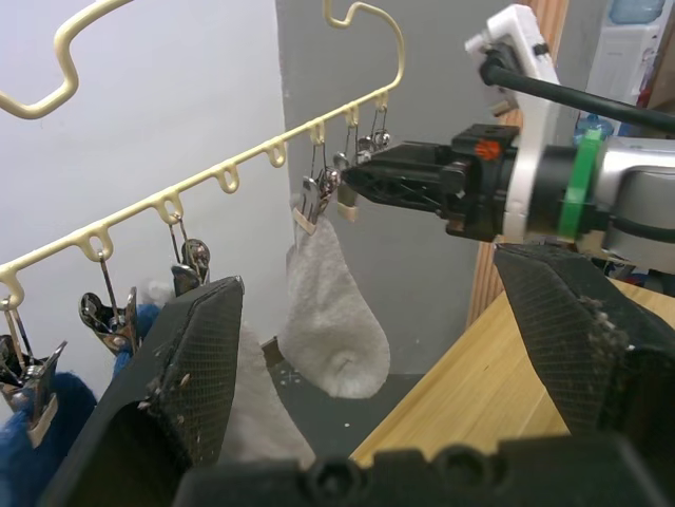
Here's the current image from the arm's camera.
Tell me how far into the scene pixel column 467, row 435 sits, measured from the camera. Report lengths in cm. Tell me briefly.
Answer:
The z-distance from the camera to pixel column 467, row 435 is 34 cm.
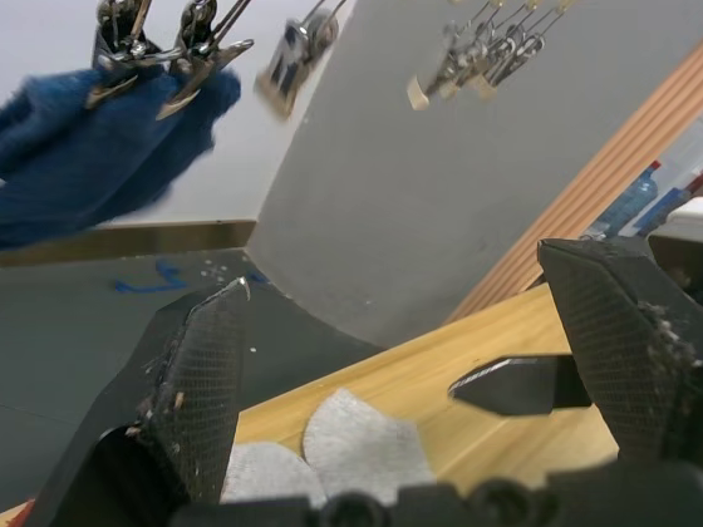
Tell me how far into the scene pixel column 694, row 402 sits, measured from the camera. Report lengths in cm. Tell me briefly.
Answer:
The z-distance from the camera to pixel column 694, row 402 is 6 cm.
